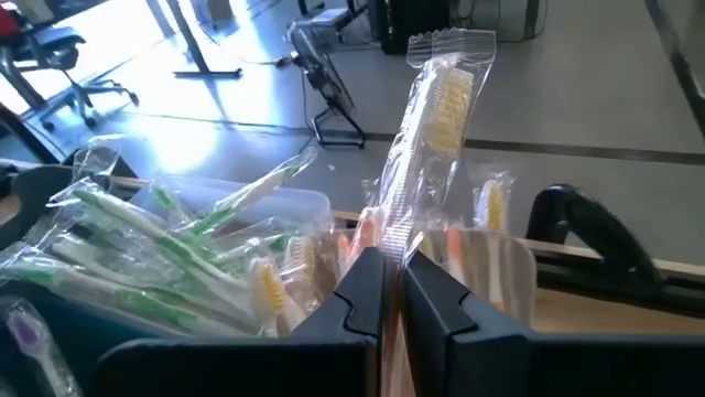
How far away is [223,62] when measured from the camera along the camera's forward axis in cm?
317.8

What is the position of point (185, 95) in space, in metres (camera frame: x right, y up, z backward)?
(-1.391, 0.831, -2.840)

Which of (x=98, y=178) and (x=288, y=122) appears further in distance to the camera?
(x=288, y=122)

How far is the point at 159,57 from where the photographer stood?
140.10 inches

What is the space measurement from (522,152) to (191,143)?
6.325 feet

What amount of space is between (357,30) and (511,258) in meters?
3.33

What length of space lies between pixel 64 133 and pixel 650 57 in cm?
401.5

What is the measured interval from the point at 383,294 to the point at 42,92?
12.474 feet

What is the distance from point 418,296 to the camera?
7.7 cm

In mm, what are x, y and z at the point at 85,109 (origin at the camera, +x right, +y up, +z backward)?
(-2173, 710, -2801)

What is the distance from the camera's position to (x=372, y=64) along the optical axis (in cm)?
264.3

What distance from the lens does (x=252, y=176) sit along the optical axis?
187.9cm

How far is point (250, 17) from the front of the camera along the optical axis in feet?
13.43

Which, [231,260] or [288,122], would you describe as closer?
[231,260]

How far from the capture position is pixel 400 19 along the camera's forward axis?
2514 millimetres

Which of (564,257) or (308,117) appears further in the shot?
(308,117)

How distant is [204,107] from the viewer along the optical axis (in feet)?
8.57
